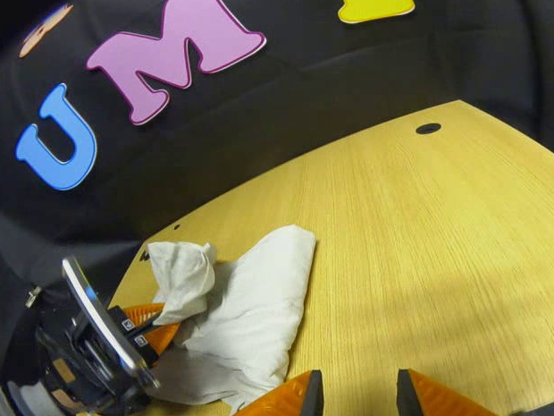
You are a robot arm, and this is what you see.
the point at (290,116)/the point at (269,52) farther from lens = The point at (290,116)
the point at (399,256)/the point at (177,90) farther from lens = The point at (177,90)
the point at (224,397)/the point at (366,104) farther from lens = The point at (366,104)
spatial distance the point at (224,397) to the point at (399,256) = 28.5cm
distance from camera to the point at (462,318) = 20.3cm
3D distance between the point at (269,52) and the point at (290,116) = 19.0cm
